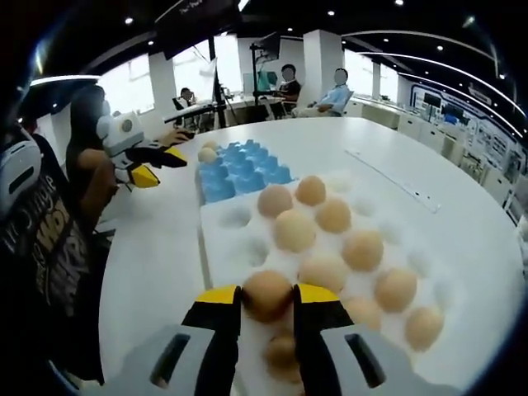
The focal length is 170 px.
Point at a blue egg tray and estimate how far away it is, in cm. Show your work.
Location: (239, 175)
Edges: (201, 178), (277, 158)
Size in the image = √((277 − 201)² + (178 − 158)²) = 79 px
Real size ≈ 14.4 cm
Depth = focal length × real size ÷ size in the image = 170 × 14.4 ÷ 79 = 31.0 cm
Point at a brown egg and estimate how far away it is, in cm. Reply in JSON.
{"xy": [266, 295], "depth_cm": 9.7}
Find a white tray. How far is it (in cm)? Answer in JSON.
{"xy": [227, 247], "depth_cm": 16.9}
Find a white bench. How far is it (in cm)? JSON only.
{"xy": [157, 272], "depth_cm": 17.4}
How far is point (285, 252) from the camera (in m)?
0.159
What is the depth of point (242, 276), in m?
0.142
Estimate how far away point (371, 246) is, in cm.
13.0
